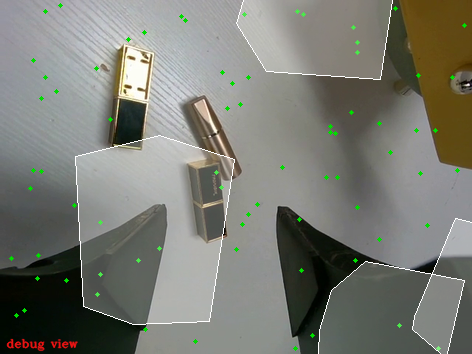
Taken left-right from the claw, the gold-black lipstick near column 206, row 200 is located 1.6 centimetres to the left.
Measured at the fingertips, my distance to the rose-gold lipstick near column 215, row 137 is 12.0 centimetres.
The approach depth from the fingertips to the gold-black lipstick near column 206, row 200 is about 6.9 centimetres.
